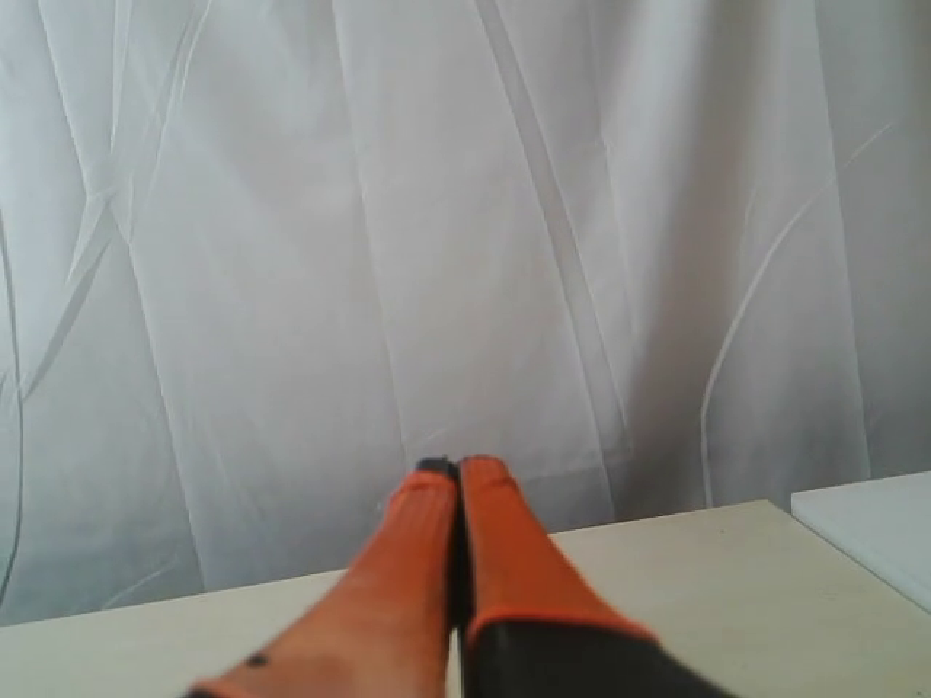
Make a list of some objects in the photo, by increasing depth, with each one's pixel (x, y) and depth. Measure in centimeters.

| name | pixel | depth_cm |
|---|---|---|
| white board | [885, 525] | 61.0 |
| white curtain | [265, 262] | 75.0 |

